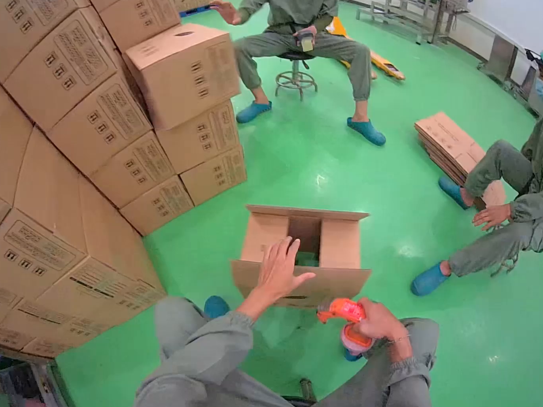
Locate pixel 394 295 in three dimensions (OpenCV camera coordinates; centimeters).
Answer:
(54.6, 40.7, 92.3)

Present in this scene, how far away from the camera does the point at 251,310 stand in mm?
459

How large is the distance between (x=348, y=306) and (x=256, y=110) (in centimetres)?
144.6

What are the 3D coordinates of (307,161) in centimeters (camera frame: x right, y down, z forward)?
(21.6, -25.0, 143.9)

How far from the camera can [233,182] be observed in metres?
1.243

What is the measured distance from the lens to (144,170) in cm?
86.7

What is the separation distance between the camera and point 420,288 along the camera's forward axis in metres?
0.897

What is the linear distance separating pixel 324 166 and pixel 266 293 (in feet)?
3.511

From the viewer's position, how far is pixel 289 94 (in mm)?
1799

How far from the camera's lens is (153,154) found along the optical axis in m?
0.844

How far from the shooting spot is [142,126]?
0.727 meters

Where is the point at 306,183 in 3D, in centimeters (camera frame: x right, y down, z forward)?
(19.1, -11.1, 132.6)

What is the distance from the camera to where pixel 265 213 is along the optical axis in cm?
79.7

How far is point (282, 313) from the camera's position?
0.890 m

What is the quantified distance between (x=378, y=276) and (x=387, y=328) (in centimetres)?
65.0

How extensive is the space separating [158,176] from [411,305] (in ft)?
4.054

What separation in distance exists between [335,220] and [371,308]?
0.357m

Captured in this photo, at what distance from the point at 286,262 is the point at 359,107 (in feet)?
4.352
